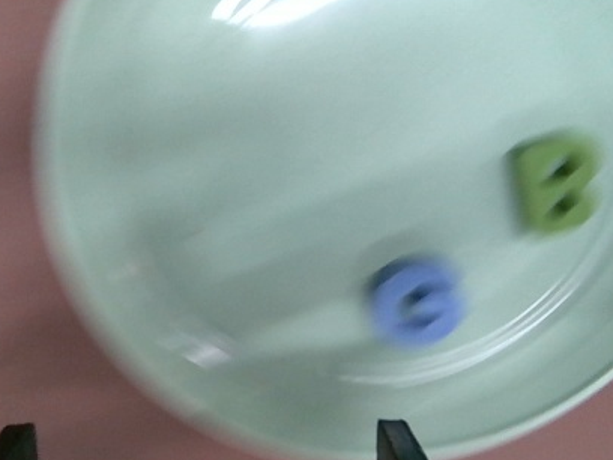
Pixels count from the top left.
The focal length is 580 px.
Am I to the right of the round blue letter, meaning I should slide left?
Answer:
no
Is 7 cm more than the distance from the fingertips to the pale green plate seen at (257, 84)?
Answer:
no
What forward advance puts the fingertips level with the round blue letter?
Answer:
roughly 3.3 cm
